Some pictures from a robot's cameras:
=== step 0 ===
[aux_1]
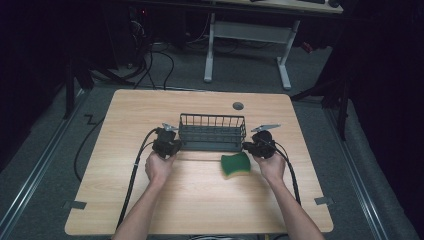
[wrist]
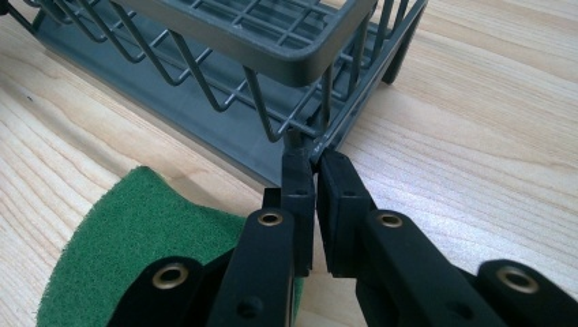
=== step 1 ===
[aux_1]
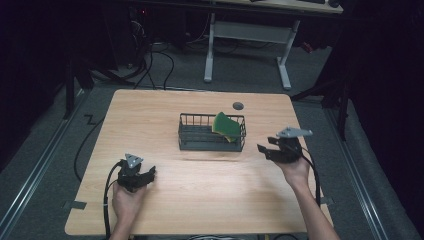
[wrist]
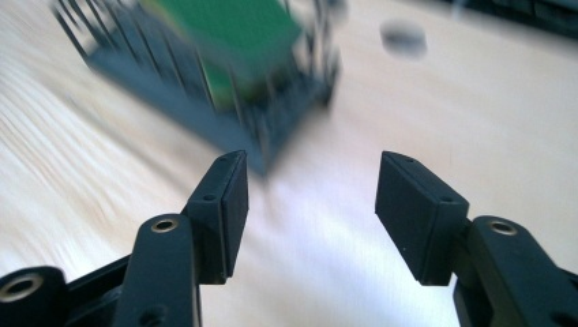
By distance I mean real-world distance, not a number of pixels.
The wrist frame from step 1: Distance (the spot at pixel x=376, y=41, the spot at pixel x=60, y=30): 0.36 metres
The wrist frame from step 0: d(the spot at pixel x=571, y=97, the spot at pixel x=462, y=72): 0.06 metres
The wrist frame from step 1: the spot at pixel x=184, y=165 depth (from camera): 0.23 metres
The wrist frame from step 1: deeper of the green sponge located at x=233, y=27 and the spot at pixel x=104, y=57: The spot at pixel x=104, y=57
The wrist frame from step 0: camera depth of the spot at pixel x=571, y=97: 0.16 metres
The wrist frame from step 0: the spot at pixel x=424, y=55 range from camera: 0.18 metres
